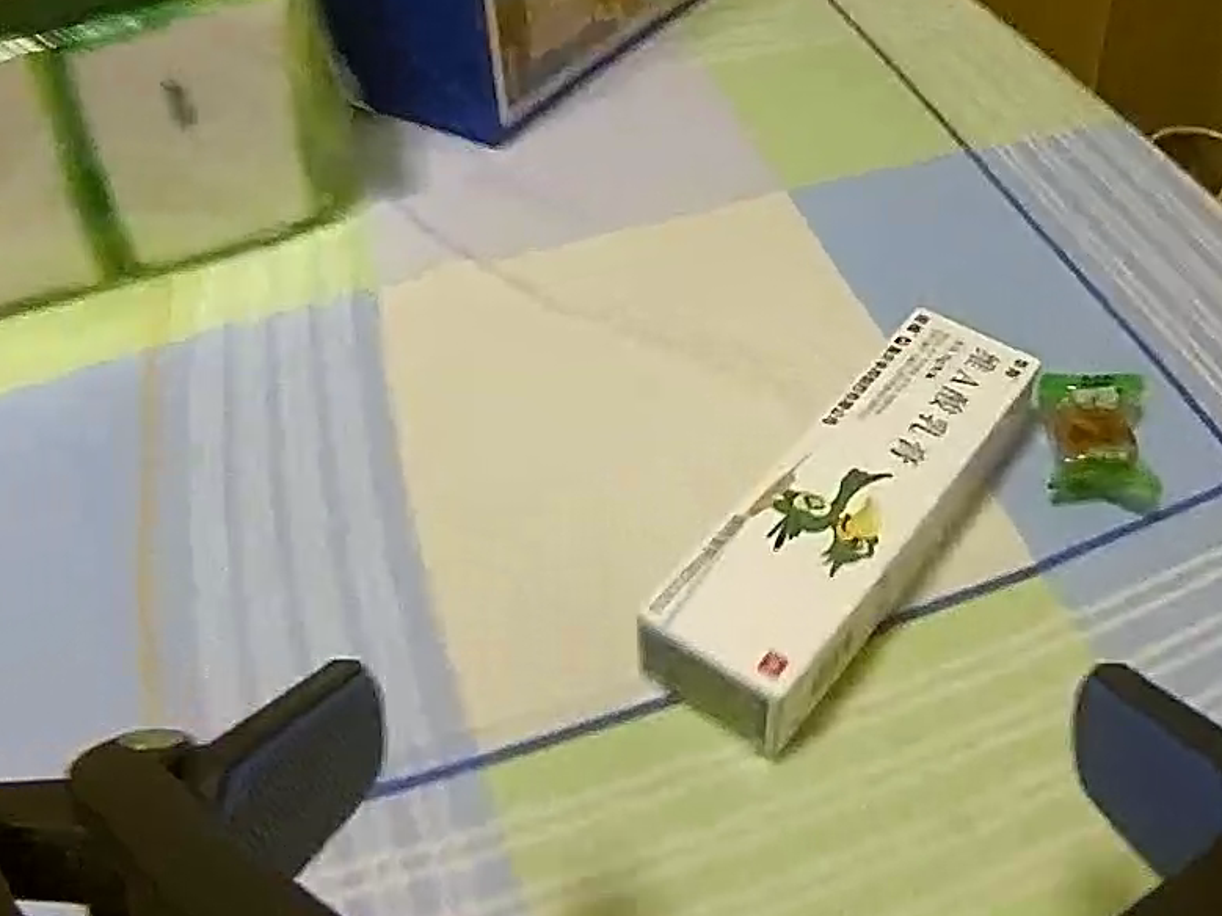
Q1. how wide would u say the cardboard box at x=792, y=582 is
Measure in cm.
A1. 4.1 cm

